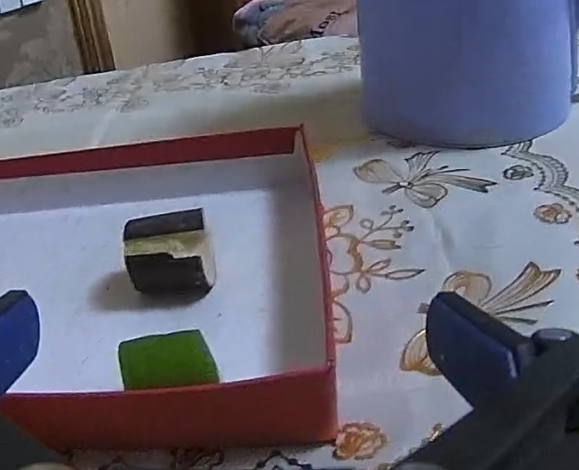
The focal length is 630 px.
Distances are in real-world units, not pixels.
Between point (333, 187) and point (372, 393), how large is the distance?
0.519 ft

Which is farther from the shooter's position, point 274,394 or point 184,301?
point 184,301

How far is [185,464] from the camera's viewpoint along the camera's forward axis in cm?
19.6

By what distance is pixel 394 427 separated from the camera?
20.1 cm

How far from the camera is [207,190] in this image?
352 millimetres

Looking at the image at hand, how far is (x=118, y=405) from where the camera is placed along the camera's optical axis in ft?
0.598

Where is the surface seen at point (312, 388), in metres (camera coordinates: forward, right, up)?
(0.183, 0.007, -0.045)

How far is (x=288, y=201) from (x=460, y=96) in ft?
0.409

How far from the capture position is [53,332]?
0.854ft

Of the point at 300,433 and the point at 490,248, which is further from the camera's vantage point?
the point at 490,248

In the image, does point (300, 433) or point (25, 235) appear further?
point (25, 235)

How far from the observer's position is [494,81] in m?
0.358

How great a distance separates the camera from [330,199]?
34.0 centimetres

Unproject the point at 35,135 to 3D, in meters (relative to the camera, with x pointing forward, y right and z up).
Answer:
(0.486, -0.208, 0.078)

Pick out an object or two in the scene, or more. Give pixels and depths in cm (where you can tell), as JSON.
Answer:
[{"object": "green cube", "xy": [167, 359], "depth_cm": 19.5}, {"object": "dark striped block", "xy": [169, 250], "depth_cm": 26.0}, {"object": "red tray", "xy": [317, 235]}]

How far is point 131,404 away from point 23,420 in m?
0.041

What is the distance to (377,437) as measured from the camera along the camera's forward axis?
0.199 metres

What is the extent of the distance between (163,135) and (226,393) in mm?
306
